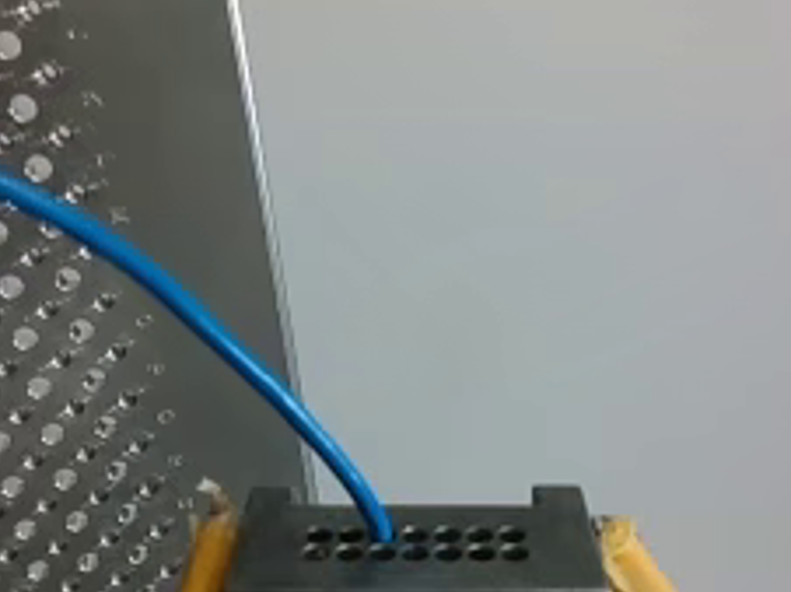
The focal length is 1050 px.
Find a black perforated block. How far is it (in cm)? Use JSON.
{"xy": [421, 562], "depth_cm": 11.5}
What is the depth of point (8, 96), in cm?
34.9
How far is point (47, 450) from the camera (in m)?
0.41
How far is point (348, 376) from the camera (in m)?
1.03
